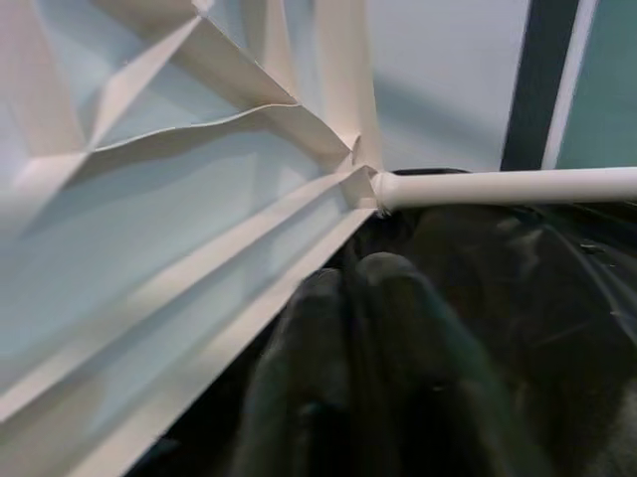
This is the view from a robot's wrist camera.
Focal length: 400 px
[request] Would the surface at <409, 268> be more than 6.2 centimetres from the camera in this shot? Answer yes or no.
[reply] Yes
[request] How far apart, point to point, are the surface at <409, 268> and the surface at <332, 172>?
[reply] Roughly 18.6 centimetres
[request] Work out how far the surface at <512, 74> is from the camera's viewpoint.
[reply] Roughly 56.8 centimetres
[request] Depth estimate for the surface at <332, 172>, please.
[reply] Roughly 26.3 centimetres
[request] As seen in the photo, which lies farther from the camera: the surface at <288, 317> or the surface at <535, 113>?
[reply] The surface at <535, 113>
